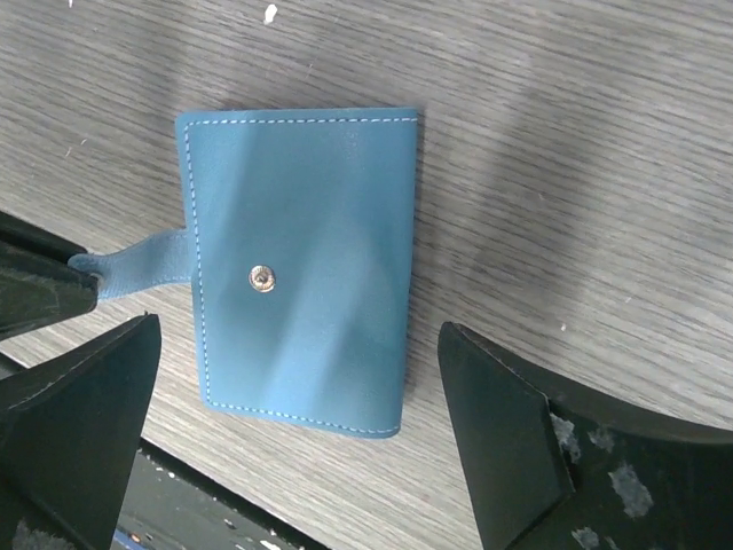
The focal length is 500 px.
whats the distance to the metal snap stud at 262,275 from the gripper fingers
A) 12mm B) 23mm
B) 23mm
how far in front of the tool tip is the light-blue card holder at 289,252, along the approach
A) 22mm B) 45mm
A) 22mm
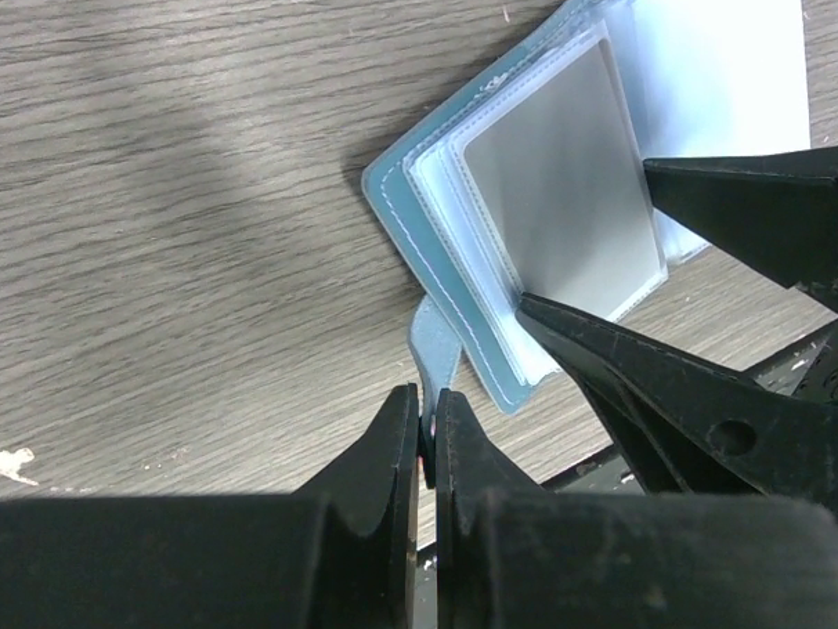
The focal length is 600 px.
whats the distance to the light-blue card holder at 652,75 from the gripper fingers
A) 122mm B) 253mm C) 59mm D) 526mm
A) 122mm
